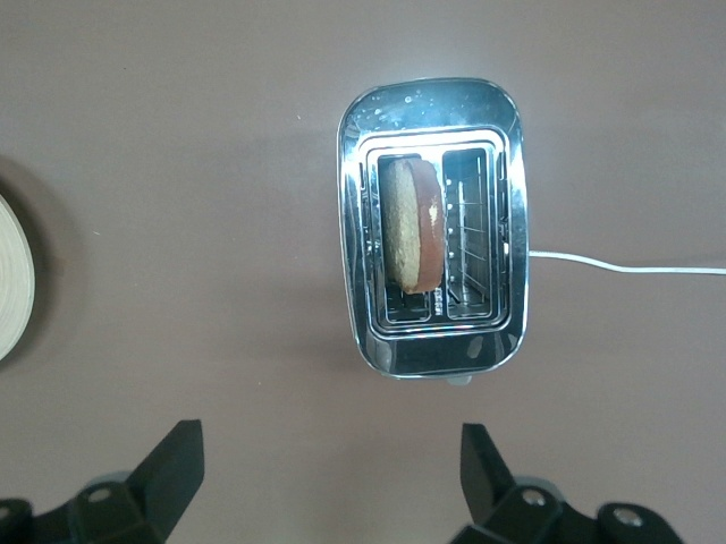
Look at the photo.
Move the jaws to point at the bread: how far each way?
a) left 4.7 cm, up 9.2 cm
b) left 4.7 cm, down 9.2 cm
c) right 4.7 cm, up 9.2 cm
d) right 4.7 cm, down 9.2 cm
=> c
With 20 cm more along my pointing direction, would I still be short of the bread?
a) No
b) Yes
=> a
